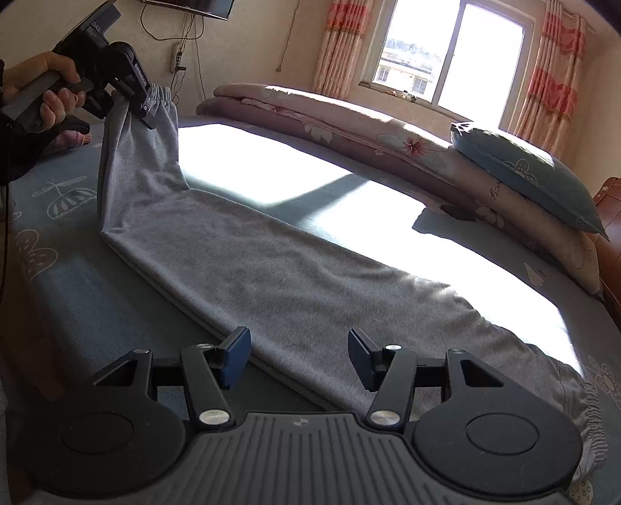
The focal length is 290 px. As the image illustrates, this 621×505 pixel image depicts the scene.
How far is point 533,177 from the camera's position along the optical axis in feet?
2.341

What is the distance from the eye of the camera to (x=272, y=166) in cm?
68.5

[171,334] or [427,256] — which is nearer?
[171,334]

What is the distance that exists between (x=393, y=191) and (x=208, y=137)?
0.588m

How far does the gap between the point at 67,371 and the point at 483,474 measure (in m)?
0.268

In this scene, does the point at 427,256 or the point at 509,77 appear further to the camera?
the point at 509,77

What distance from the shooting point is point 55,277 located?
0.240 m

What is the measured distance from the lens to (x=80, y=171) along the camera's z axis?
0.458m

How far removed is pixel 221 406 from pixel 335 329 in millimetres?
237

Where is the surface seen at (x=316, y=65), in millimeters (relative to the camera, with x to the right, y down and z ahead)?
(152, -1961, 2315)

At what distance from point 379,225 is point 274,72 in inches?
95.27

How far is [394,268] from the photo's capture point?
1.341ft

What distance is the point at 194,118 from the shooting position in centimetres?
109.8

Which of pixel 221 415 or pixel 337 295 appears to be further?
pixel 337 295

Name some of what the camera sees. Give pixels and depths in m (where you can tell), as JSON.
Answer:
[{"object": "blue bed sheet", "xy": [78, 291], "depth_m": 0.237}, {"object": "rolled floral quilt", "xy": [349, 120], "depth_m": 1.020}, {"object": "elastic cuffs", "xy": [594, 415]}, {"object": "wooden bedhead", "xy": [609, 232]}, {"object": "window", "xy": [454, 54]}, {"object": "bunched elastic waistband", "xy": [159, 93]}]

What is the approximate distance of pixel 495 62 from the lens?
5.465 ft

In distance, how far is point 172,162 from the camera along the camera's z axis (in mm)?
418

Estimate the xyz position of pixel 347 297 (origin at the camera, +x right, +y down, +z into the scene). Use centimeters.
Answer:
(5.3, 3.6, 33.0)
